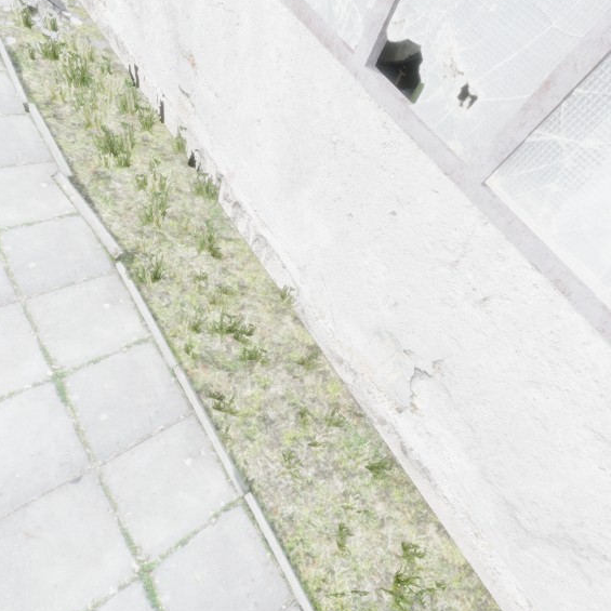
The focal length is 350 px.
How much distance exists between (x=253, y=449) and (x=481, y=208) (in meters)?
3.13

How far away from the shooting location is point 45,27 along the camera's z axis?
5938 mm

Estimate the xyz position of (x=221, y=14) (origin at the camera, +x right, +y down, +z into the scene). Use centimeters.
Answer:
(-92, -313, 376)

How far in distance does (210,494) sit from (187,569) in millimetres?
608

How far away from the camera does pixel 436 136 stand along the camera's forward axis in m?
2.58

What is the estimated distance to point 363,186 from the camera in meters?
3.15

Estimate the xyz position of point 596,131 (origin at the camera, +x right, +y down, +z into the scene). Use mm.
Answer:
(10874, -6512, 13605)

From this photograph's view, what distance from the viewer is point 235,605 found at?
118 inches

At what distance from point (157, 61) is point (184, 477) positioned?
580cm

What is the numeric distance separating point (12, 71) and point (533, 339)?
7445 millimetres

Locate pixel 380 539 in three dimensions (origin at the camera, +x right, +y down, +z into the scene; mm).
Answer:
(799, 2521, 3717)

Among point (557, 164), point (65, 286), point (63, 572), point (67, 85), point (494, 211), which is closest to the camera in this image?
point (494, 211)

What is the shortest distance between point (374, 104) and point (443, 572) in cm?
443

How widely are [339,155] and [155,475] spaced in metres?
3.51

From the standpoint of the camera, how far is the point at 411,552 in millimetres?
3586

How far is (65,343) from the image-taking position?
11.7 ft

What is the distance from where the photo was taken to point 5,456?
9.63ft

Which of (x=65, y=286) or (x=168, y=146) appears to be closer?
(x=65, y=286)

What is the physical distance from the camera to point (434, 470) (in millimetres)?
3817

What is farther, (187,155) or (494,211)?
(187,155)

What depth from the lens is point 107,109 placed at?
5060 millimetres

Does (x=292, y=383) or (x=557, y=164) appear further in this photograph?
(x=557, y=164)

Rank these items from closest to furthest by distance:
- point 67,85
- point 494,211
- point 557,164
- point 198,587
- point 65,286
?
point 494,211, point 198,587, point 65,286, point 67,85, point 557,164
